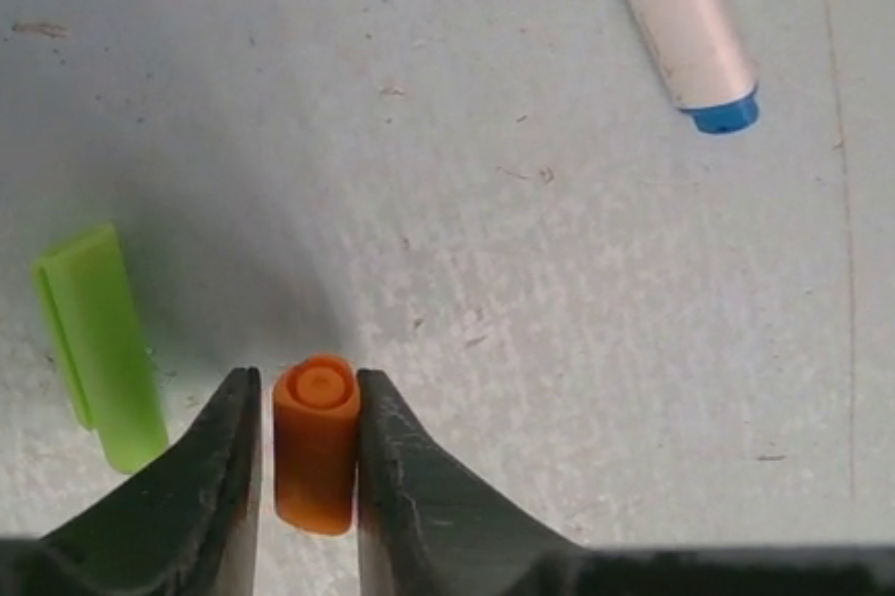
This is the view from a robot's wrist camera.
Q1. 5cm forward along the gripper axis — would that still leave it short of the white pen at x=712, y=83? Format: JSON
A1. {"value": false}

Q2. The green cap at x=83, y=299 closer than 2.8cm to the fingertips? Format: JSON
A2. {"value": false}

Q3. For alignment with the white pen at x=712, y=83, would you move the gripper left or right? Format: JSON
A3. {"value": "right"}

